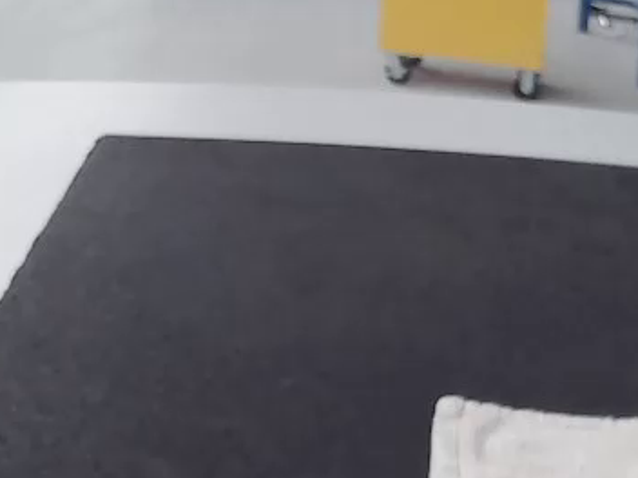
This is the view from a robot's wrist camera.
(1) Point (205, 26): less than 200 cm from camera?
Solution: nope
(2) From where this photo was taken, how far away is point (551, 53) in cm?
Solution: ~518.3 cm
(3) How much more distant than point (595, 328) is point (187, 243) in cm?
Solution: ~9.1 cm
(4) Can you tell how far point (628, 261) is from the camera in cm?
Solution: ~70.3 cm
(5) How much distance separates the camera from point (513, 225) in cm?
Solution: ~75.3 cm
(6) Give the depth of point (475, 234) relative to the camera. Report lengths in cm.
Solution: ~73.0 cm
